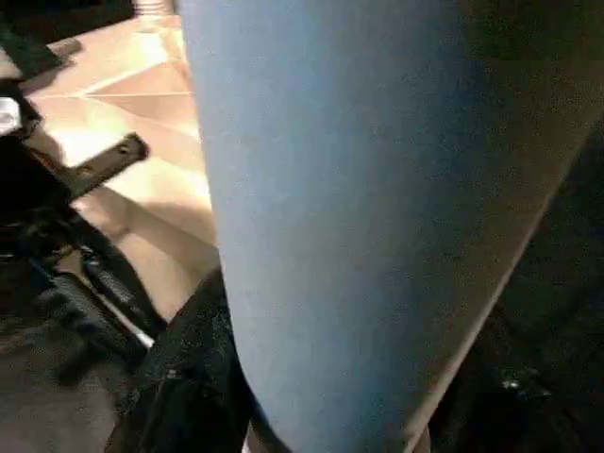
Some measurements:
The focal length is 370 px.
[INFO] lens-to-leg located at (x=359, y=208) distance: 4.3 cm.
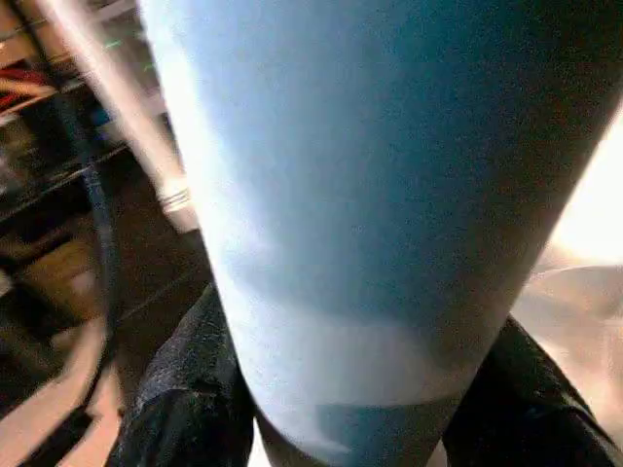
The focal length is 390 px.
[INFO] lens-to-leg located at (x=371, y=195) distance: 4.1 cm.
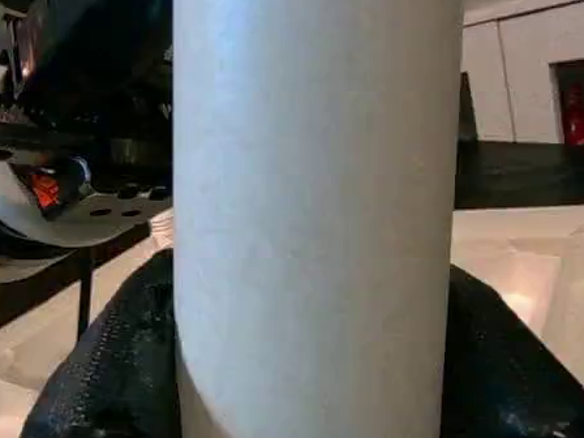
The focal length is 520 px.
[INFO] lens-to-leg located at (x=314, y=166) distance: 6.3 cm.
